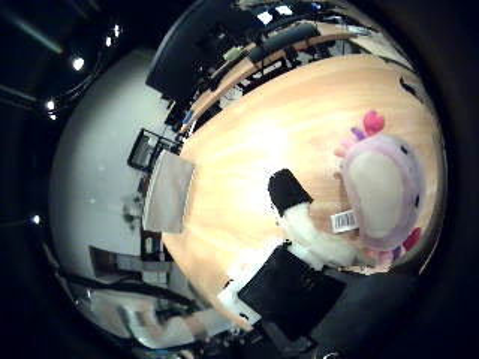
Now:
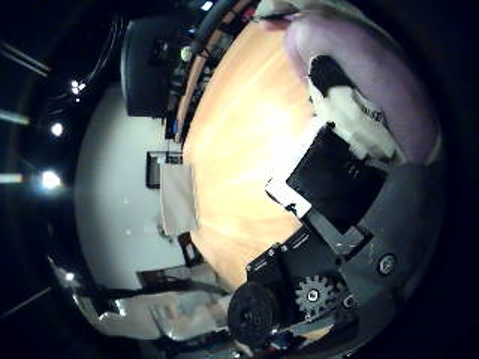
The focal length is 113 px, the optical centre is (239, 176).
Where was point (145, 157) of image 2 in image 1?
[138, 133]
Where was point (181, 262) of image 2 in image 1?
[137, 253]
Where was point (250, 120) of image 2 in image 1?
[302, 157]
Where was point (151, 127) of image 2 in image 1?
[154, 106]
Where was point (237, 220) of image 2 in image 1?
[254, 243]
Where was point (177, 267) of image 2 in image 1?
[131, 256]
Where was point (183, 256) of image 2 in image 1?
[140, 247]
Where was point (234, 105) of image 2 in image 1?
[283, 133]
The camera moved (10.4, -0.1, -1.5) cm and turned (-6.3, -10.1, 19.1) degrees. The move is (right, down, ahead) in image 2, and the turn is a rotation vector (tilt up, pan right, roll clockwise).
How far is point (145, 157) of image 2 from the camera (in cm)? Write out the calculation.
Match in image 1: (138, 133)
Lens distortion: too large to triangulate
Estimated depth: about 232.5 cm
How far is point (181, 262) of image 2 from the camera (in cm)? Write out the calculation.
Match in image 1: (137, 253)
Lens distortion: too large to triangulate
Estimated depth: about 212.3 cm
